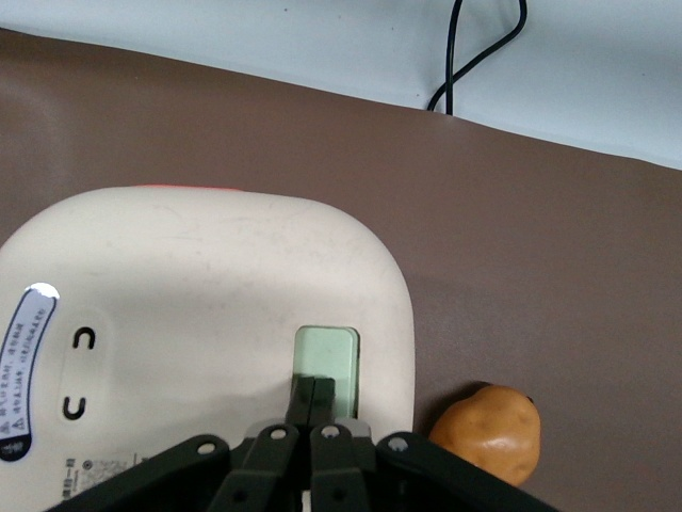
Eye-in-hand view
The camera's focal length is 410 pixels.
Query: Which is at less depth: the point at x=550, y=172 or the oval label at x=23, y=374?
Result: oval label at x=23, y=374
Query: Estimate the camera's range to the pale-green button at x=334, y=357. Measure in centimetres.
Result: 16.2
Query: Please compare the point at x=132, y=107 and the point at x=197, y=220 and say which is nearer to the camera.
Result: point at x=197, y=220
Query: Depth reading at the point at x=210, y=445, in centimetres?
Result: 10.7
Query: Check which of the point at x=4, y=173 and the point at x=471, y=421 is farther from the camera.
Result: point at x=4, y=173
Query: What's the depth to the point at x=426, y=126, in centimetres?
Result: 38.4
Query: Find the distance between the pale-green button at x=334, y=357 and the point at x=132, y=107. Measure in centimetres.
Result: 33.2
